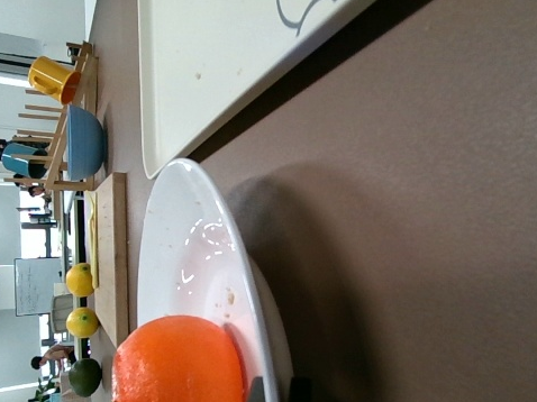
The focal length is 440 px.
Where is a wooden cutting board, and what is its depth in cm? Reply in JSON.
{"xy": [108, 247], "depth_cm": 63.4}
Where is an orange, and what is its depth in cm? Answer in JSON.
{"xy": [178, 376], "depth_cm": 18.7}
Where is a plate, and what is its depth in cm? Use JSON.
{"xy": [198, 272], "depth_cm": 25.7}
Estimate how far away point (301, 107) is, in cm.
17.3
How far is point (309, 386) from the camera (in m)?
0.150
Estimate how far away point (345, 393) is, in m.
0.150
